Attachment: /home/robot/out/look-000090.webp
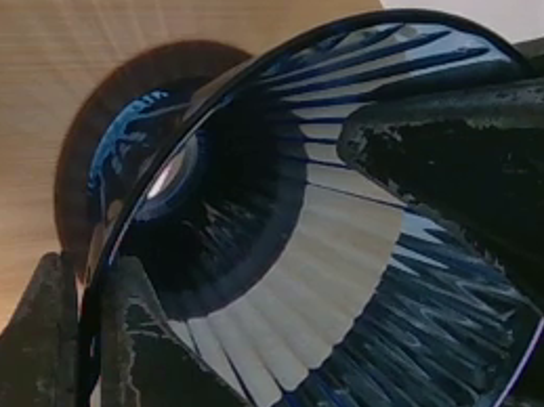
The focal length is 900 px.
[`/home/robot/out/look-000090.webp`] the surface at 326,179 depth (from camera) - 18.3 cm
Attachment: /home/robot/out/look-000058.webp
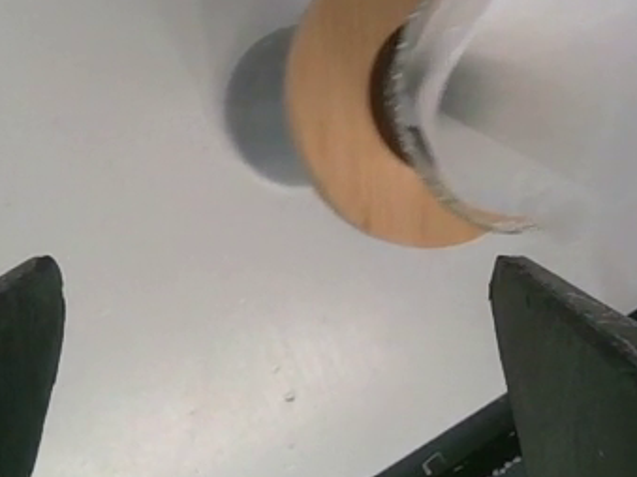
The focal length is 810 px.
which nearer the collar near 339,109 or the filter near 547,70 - the filter
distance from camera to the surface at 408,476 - 50.1 cm
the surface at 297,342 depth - 45.8 cm
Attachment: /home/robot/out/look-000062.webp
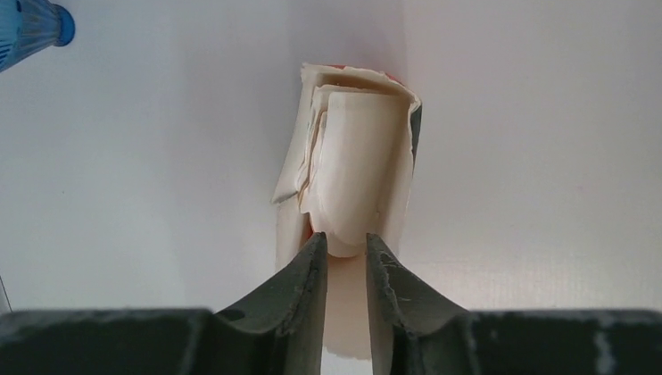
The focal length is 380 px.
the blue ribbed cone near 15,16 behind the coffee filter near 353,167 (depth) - 6.0 cm
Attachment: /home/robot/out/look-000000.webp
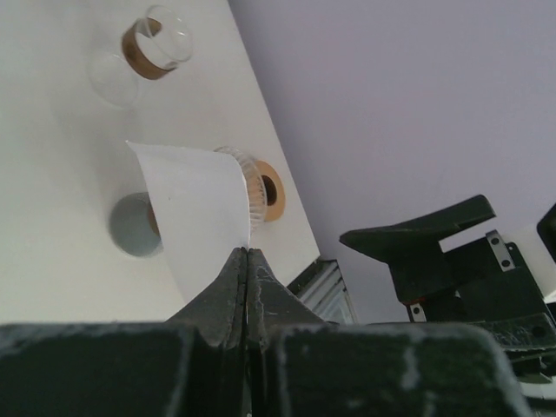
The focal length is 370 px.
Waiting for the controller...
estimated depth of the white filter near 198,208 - 17.3 cm
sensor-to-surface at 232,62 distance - 77.9 cm
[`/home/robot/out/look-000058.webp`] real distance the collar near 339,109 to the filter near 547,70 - 8.0 cm
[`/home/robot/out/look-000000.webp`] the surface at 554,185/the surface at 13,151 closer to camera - the surface at 13,151
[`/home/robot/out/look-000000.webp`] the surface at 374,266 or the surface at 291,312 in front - the surface at 291,312
